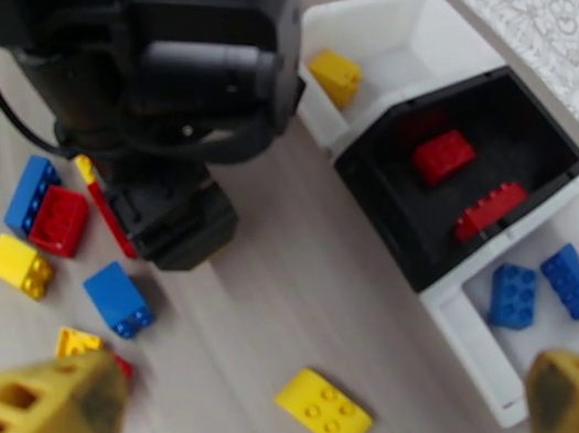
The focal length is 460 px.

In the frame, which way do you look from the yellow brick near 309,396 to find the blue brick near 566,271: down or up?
up
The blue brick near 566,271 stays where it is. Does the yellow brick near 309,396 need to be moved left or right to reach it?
right
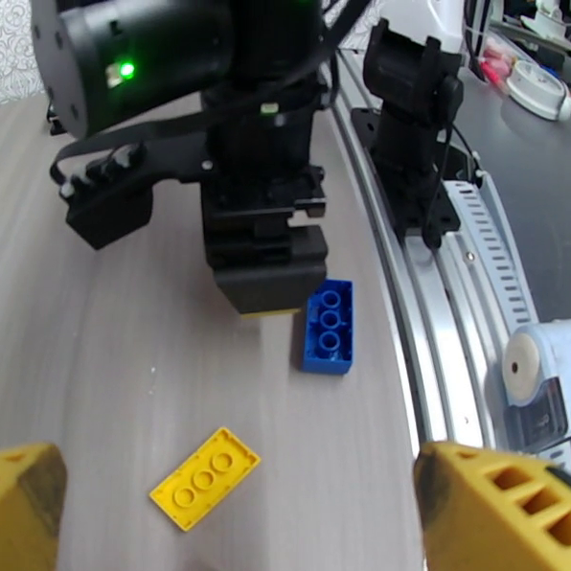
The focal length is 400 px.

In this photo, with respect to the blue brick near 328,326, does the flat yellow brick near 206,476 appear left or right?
left
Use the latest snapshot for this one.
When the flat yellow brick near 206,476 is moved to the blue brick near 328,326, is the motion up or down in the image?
up
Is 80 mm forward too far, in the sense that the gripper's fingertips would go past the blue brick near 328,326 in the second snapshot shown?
no
